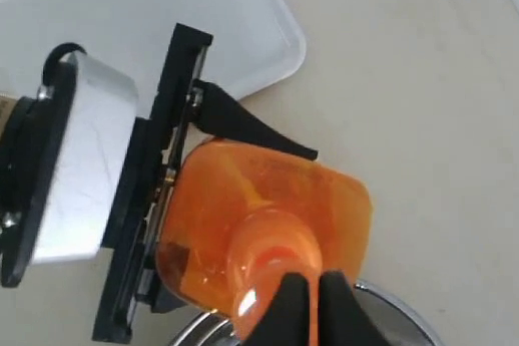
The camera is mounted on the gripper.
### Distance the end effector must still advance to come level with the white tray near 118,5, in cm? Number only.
32.7

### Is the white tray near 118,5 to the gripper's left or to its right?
left

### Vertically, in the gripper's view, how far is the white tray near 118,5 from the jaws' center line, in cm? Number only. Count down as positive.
-6.0

